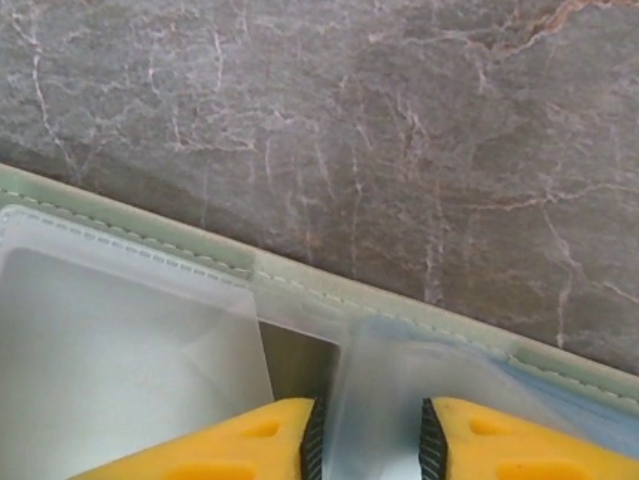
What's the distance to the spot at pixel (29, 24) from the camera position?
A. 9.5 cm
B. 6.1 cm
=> A.
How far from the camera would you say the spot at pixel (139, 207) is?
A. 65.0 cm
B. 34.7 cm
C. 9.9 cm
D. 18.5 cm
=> C.
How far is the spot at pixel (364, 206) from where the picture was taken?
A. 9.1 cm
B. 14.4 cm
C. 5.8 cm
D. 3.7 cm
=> A.
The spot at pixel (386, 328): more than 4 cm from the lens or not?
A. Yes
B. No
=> A.
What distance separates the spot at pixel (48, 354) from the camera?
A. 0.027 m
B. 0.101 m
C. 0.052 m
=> B.
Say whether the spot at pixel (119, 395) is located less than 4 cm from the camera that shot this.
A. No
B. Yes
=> A.
